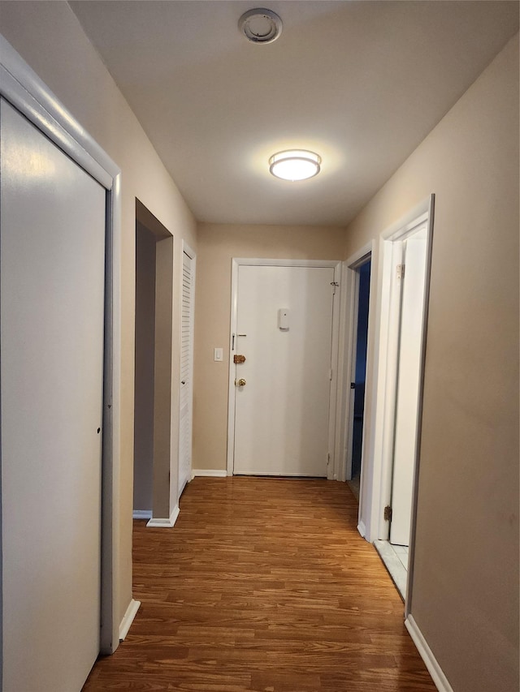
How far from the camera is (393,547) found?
2.33 metres

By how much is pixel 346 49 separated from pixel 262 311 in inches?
88.5

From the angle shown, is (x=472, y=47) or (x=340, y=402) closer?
(x=472, y=47)

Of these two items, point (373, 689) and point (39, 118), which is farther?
point (373, 689)

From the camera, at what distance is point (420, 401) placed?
169cm

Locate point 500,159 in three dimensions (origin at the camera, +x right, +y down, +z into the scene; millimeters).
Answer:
(748, -582, 1153)

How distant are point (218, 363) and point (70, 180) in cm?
233

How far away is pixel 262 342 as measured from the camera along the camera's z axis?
3.33 m

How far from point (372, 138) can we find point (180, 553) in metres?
2.45

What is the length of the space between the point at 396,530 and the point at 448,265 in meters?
1.72

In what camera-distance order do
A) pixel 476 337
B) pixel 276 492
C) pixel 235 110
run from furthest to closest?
pixel 276 492 > pixel 235 110 > pixel 476 337

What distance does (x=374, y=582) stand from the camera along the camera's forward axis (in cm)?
200

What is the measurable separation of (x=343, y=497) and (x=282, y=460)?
629 millimetres

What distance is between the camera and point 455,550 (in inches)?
52.7

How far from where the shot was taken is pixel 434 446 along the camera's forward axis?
5.04 ft

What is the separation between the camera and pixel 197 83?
1.36 metres

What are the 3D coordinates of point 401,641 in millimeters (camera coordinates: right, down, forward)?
(622, 1297, 1624)

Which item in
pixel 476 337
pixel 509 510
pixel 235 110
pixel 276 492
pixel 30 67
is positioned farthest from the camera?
pixel 276 492

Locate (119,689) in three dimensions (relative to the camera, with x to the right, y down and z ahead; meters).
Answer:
(-0.52, 1.26, 1.36)

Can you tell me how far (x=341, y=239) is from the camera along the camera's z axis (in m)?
3.27

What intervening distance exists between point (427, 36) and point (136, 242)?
6.66 feet

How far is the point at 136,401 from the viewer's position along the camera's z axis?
2.64m

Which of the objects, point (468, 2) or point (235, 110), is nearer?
point (468, 2)
